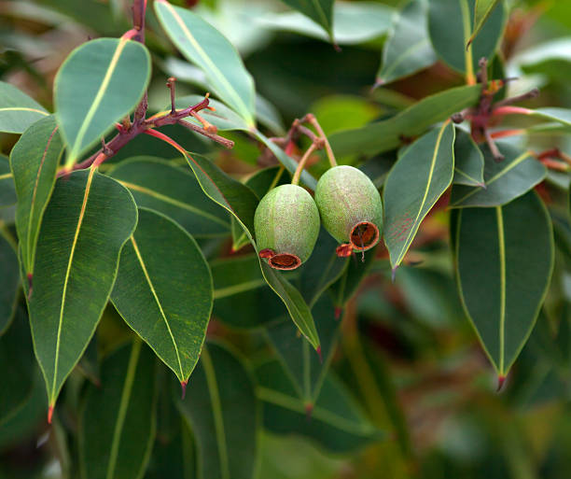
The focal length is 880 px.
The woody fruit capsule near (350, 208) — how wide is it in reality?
2.3 cm
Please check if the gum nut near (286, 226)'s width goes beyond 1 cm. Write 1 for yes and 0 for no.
1
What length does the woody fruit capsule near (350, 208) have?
3.3 cm
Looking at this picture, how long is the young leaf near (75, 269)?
9.0 cm
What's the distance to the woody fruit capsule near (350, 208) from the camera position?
32.4 cm
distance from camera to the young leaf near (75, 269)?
32.7 cm
